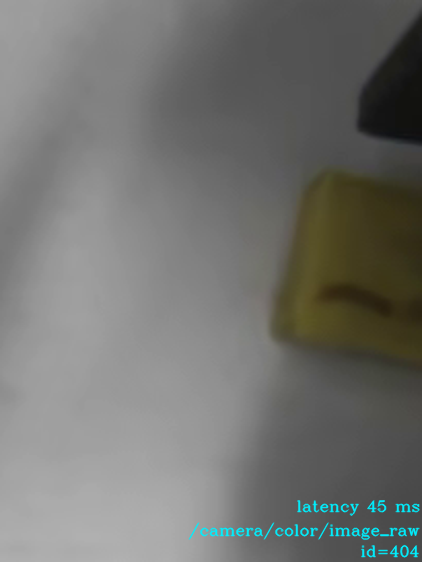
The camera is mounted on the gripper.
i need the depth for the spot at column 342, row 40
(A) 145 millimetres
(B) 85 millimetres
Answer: A
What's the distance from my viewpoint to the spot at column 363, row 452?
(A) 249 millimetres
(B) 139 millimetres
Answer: B
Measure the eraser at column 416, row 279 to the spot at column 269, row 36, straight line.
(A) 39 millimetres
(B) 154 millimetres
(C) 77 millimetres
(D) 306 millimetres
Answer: A
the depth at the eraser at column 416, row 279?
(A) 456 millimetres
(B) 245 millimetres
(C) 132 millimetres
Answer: C
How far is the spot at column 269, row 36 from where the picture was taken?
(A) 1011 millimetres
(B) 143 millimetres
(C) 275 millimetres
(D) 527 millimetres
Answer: B
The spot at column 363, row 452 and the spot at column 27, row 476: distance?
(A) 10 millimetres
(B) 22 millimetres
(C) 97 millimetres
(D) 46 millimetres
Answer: D
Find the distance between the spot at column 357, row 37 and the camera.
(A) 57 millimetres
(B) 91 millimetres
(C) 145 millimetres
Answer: C
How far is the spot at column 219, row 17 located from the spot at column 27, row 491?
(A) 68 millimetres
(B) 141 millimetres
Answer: A
